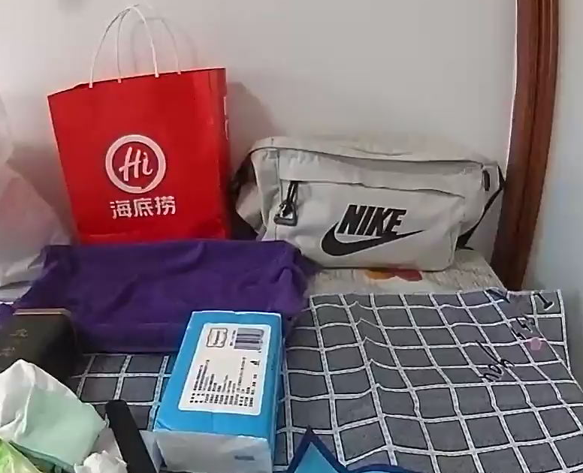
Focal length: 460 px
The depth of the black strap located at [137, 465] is 30 cm.
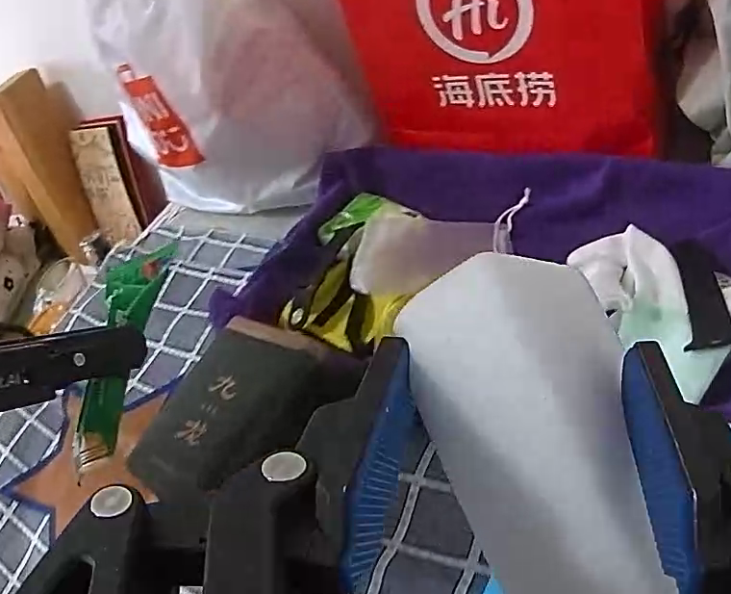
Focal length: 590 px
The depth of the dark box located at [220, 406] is 32 cm.
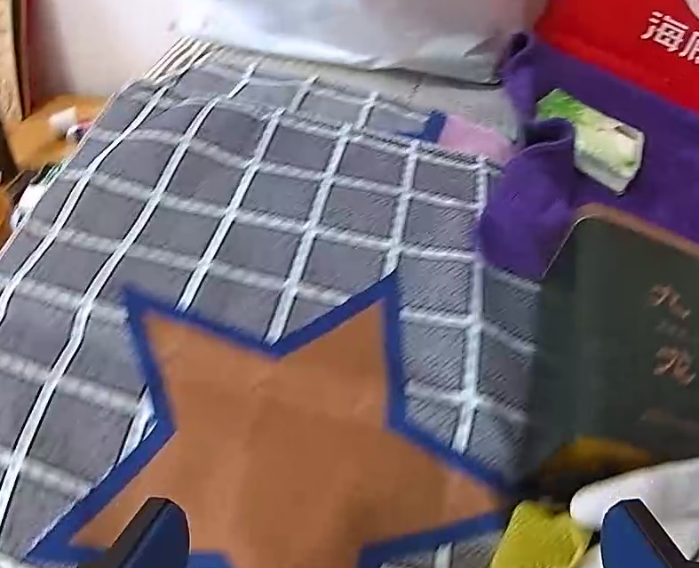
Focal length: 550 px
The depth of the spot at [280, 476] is 20 cm.
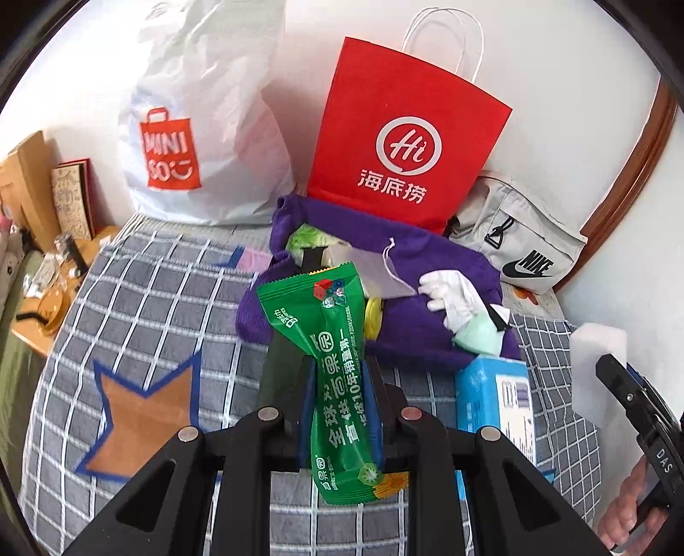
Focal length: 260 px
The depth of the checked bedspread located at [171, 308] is 25 cm.
